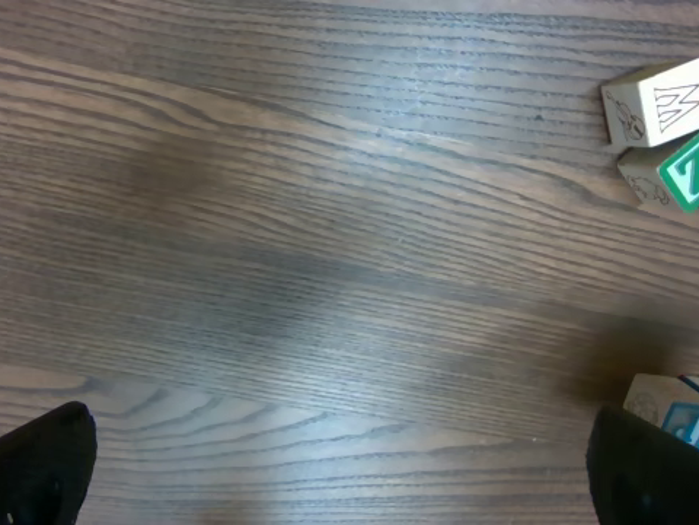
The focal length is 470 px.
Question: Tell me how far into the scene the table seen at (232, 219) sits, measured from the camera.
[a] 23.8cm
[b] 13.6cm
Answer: [a]

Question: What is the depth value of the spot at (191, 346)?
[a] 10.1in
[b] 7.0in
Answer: [a]

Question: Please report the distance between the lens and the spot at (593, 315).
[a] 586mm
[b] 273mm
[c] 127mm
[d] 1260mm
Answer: [b]

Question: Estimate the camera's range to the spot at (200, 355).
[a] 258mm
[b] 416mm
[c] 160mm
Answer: [a]

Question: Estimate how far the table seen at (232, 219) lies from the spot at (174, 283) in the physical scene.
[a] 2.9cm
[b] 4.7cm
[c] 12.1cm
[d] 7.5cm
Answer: [b]

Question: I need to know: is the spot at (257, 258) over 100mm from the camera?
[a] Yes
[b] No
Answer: [a]

